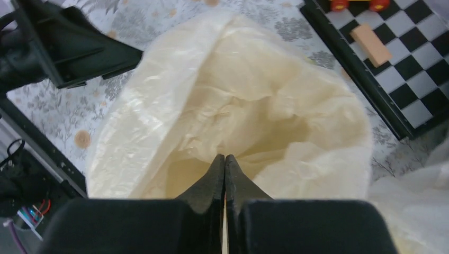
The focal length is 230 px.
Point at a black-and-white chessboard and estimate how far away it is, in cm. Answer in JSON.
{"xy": [412, 76], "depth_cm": 38.5}
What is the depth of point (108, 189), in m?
0.198
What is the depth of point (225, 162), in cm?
12.2
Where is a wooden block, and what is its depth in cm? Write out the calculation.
Location: (364, 35)
Opposite edges: (357, 26), (384, 62)
Span in pixels = √((384 − 357)² + (62 − 26)²) = 45 px
Physical span ≈ 7.6 cm
Depth = focal length × physical span ÷ span in pixels = 230 × 7.6 ÷ 45 = 38.8 cm
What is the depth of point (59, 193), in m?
0.491
